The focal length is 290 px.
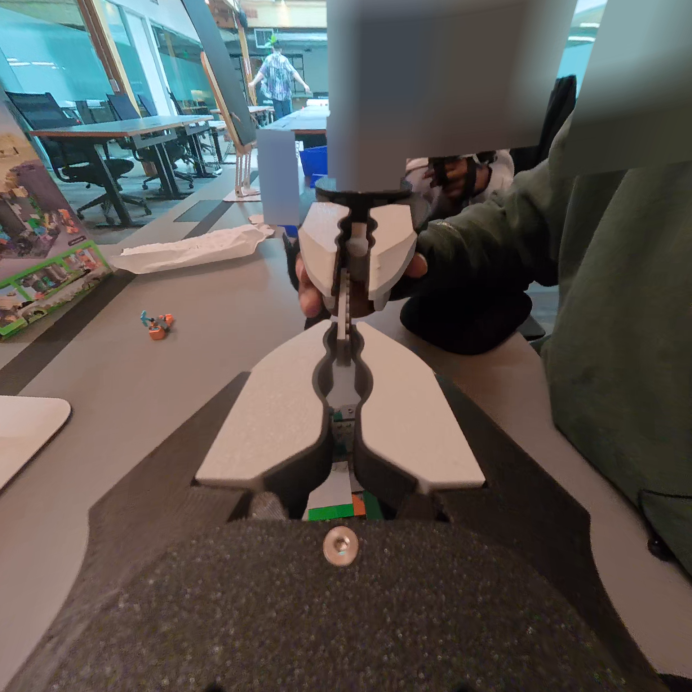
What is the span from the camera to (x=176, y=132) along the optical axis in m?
3.264

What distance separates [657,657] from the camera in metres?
0.154

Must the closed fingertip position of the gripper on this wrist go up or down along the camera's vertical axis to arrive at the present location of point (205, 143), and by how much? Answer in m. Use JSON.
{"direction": "up", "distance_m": 3.402}

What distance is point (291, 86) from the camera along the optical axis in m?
4.350

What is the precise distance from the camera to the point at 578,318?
0.809ft

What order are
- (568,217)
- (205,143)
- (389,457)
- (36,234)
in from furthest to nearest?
(205,143) > (36,234) > (568,217) > (389,457)

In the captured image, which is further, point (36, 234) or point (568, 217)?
point (36, 234)

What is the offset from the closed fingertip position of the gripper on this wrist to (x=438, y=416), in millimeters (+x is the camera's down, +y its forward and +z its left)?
(28, -64, -27)

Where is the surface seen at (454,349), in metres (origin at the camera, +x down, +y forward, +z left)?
(0.004, 0.336, -0.125)

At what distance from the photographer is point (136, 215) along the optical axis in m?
3.040

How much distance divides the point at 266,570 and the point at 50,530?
26.6 centimetres

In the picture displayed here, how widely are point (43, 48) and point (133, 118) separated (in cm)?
195.6

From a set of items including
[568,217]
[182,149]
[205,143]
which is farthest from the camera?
[205,143]

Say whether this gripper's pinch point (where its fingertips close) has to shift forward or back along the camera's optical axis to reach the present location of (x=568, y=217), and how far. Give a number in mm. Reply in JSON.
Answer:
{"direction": "forward", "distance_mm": 137}

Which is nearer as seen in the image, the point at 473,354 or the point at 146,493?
the point at 146,493

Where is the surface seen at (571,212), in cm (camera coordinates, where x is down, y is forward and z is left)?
(-12.7, 27.7, -21.4)

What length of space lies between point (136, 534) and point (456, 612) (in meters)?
0.056

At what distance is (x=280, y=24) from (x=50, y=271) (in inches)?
275.18

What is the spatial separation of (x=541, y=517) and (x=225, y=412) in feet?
0.250

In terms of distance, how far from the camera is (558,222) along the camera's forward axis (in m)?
0.319

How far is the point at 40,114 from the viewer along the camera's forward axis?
8.303 feet

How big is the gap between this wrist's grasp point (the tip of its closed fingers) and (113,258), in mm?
486

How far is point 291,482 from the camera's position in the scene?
6.8cm

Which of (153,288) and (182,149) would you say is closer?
(153,288)

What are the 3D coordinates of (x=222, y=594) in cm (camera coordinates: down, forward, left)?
(3.7, 4.3, 1.8)

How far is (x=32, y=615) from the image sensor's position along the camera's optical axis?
0.169 metres

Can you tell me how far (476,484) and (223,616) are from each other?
52mm
